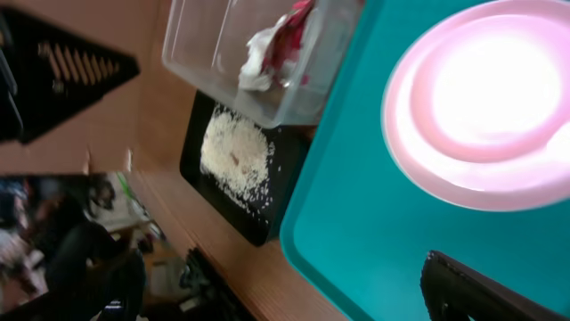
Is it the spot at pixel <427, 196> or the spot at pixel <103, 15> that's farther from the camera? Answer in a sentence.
It would be the spot at pixel <103, 15>.
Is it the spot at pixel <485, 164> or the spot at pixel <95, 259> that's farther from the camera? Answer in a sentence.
It would be the spot at pixel <95, 259>.
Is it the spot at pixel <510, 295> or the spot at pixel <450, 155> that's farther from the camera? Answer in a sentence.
It would be the spot at pixel <450, 155>.
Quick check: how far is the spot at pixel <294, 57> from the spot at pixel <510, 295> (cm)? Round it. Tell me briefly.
Straight line: 37 cm.
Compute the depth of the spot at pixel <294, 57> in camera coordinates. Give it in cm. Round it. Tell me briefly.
Looks like 39 cm.
